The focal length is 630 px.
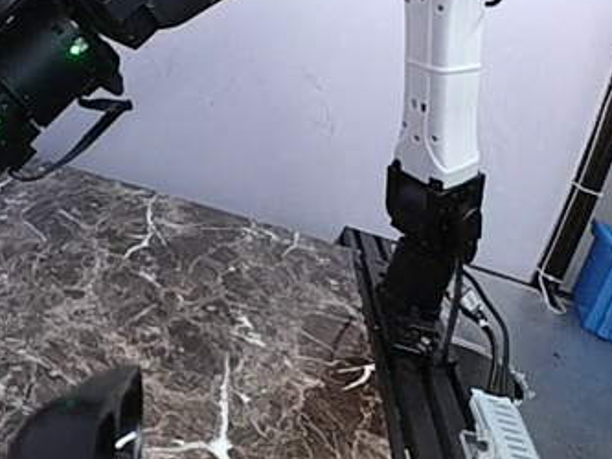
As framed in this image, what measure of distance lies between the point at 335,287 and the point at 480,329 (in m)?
0.16

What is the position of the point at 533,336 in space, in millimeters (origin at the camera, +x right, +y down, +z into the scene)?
(257, 115, 669)

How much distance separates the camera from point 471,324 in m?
0.64

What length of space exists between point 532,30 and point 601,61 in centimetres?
10.7

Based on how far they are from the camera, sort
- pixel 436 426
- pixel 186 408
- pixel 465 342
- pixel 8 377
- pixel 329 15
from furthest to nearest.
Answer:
pixel 329 15
pixel 465 342
pixel 436 426
pixel 186 408
pixel 8 377

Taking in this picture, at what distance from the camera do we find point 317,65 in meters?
0.75

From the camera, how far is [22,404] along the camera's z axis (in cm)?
31.4

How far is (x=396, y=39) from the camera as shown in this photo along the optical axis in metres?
0.74

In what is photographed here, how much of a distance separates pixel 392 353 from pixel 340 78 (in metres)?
0.37

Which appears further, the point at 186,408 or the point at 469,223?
the point at 469,223

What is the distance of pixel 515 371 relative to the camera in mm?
563

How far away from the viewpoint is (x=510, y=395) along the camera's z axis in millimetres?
516

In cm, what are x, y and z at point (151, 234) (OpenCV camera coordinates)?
(-15.0, 0.4, 59.9)

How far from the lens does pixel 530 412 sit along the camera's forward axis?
0.50 m

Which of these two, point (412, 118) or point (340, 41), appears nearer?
point (412, 118)

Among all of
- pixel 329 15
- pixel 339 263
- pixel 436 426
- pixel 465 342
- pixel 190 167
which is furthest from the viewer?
pixel 190 167

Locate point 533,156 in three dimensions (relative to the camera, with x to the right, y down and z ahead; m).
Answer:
(0.301, -0.095, 0.793)

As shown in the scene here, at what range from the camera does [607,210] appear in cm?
98.6

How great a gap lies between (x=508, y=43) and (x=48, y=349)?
0.64 meters

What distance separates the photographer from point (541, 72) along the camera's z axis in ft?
2.48

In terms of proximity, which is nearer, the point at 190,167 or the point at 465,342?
the point at 465,342

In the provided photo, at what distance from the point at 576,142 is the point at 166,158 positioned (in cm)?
53.9

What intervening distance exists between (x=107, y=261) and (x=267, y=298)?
14.2 cm
